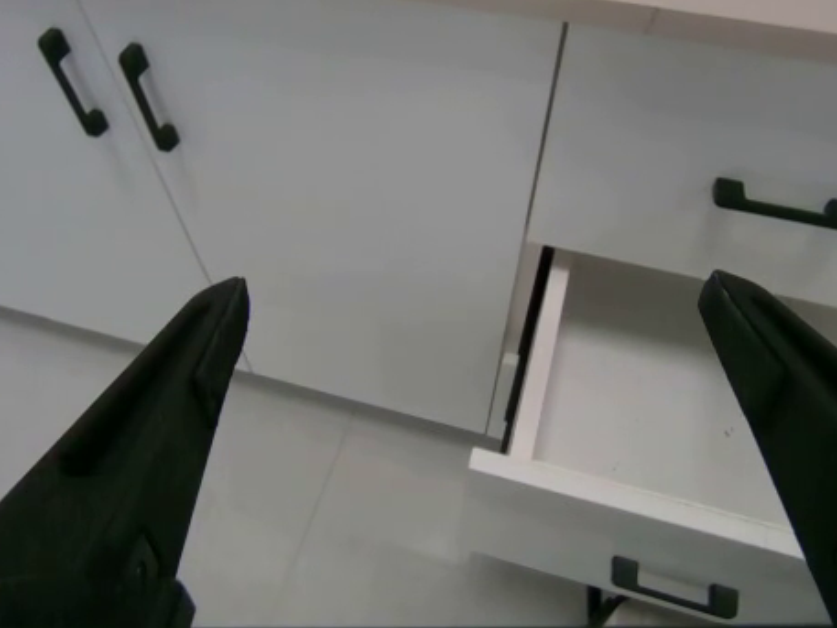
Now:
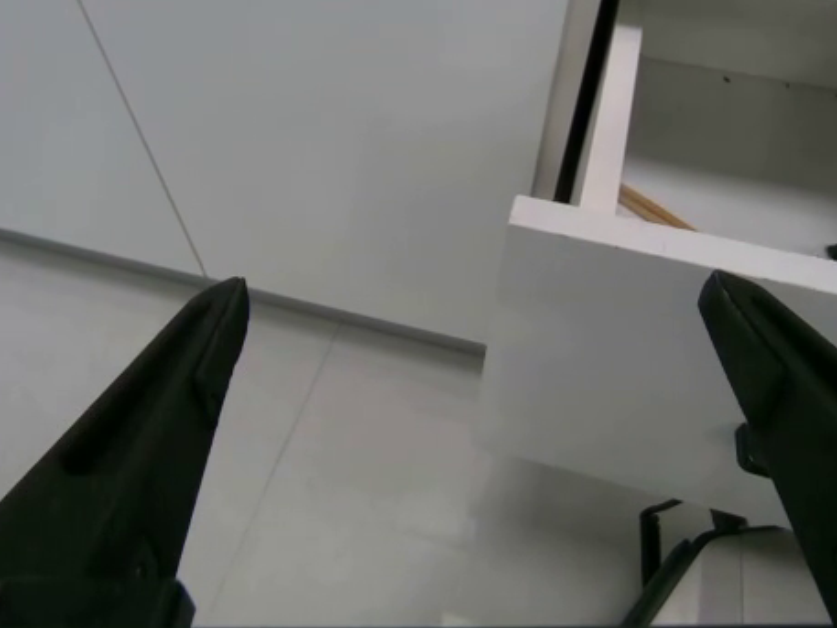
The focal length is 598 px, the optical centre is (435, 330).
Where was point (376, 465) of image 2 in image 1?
[385, 525]
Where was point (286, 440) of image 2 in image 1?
[313, 503]
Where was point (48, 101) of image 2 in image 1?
[133, 261]
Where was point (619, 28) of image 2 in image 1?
[557, 269]
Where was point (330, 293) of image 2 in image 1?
[348, 391]
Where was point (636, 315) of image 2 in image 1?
[549, 508]
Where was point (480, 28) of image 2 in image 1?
[462, 263]
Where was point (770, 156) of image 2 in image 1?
[677, 319]
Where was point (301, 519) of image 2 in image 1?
[327, 569]
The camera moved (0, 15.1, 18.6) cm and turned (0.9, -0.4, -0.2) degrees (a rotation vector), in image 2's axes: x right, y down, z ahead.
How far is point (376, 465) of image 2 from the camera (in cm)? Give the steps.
Same point in image 1: (385, 525)
Lens distortion: small
With the camera's turn undone = (385, 525) rotated by (-0.9, 0.4, 0.2) degrees = (388, 535)
Disparity in y = 535 - 465 = 70 px
Pixels from centre = 535 - 330 = 205 px
Depth = (focal length × move down - pixels from centre × move ahead) / disparity = (598 × 15.1 - 205 × 18.6) / 70 = (9029.8 - 3813) / 70 = 5216.8 / 70 = 74.5 cm
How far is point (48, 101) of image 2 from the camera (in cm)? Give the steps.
Same point in image 1: (133, 261)
Lens distortion: small
With the camera's turn undone = (133, 261) rotated by (-0.9, 0.4, 0.2) degrees = (139, 270)
Disparity in y = 270 - 101 = 169 px
Pixels from centre = 270 - 330 = -60 px
Depth = (focal length × move down - pixels from centre × move ahead) / disparity = (598 × 15.1 - (-60) × 18.6) / 169 = (9029.8 - (-1116)) / 169 = 10145.8 / 169 = 60.0 cm
